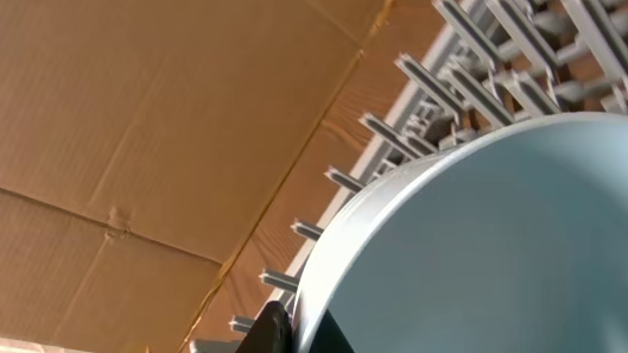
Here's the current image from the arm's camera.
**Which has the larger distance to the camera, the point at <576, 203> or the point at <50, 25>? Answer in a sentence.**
Of the point at <576, 203> and the point at <50, 25>, the camera is farther from the point at <50, 25>.

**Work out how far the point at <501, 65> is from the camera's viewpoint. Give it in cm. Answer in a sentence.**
In camera coordinates, the point at <501, 65> has a depth of 34.5 cm.

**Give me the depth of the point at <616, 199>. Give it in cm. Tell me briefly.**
The point at <616, 199> is at a depth of 11.2 cm.

